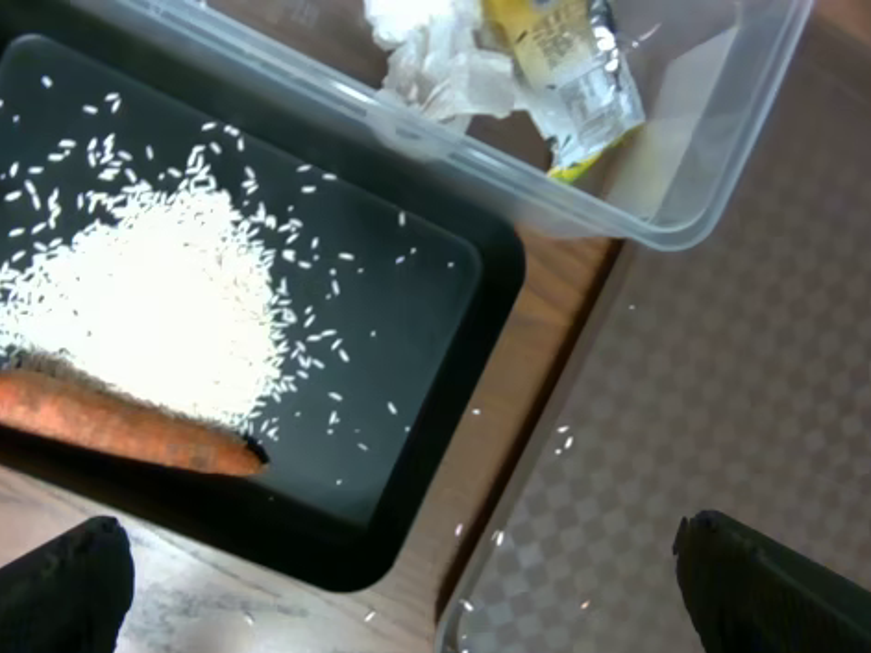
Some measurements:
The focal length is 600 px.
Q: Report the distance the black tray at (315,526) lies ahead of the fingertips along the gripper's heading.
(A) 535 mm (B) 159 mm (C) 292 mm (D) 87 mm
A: B
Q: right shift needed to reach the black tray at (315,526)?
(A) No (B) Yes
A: A
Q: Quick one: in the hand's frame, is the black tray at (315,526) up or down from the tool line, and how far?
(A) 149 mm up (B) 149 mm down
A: B
